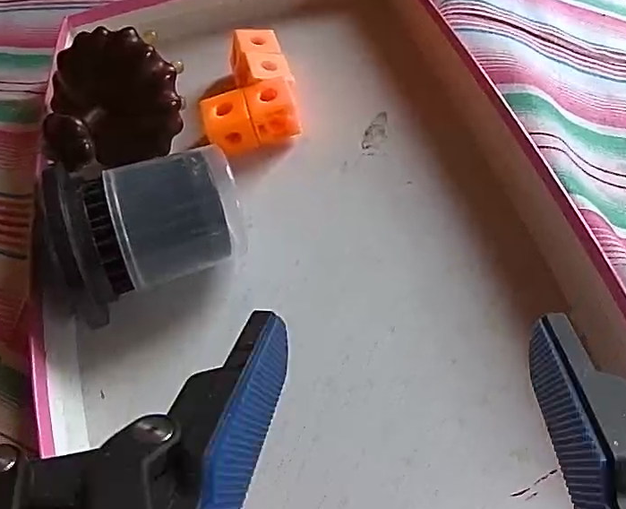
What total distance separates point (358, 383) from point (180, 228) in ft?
0.259

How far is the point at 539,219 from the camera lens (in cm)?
19.8

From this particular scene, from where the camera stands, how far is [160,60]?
205 millimetres

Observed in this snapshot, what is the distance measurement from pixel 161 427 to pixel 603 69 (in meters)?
0.292

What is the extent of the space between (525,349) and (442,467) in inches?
2.06

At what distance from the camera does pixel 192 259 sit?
7.33 inches

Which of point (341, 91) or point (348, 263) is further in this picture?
point (341, 91)

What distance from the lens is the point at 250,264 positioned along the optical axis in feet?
0.691

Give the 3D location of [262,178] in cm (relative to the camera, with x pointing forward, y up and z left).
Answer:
(23.1, 3.1, 2.1)

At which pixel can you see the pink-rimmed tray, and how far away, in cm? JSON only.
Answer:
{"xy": [483, 107], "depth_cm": 22.0}

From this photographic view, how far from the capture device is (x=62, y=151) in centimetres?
18.6

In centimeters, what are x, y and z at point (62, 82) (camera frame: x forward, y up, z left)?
(20.8, 6.7, 10.8)

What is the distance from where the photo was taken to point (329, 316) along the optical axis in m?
0.198

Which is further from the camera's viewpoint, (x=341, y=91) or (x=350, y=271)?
(x=341, y=91)

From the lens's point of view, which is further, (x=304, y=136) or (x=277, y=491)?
(x=304, y=136)

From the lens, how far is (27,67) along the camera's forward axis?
0.963 feet

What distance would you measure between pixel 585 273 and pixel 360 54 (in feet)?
0.526

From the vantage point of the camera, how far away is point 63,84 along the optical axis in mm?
207
